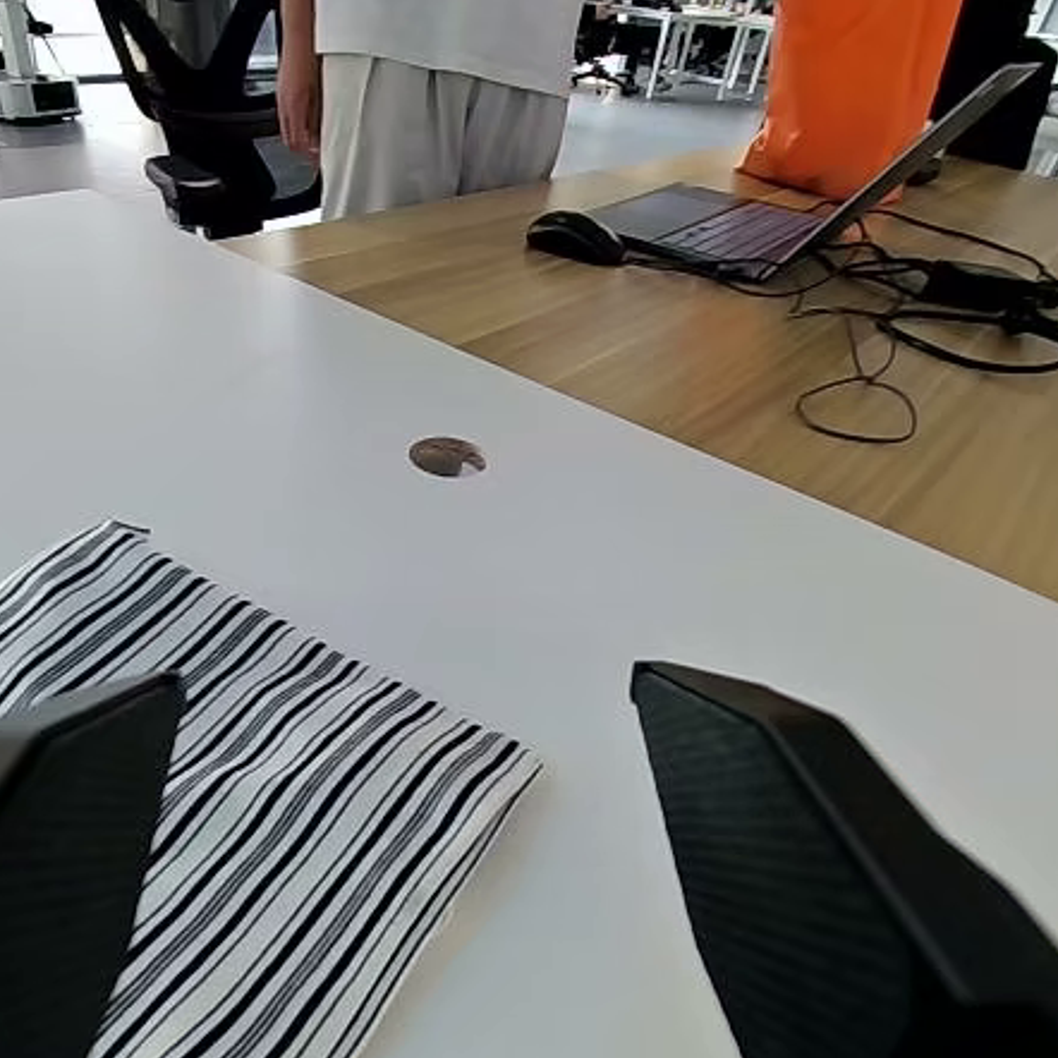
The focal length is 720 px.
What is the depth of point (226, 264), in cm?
59.7
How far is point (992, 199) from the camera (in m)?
1.019
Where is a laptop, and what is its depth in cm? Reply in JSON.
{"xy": [733, 211], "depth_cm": 82.6}
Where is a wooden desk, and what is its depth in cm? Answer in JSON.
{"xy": [1020, 479], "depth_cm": 43.9}
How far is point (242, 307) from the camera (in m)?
0.537
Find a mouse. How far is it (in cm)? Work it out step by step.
Pixel: (578, 233)
Edges: (530, 225), (626, 249)
Size in the image = sqrt((626 - 530)^2 + (249 - 225)^2) = 99 px
Actual size: about 9.6 cm
Depth = focal length * actual size / size in the image = 720 * 9.6 / 99 = 69.8 cm
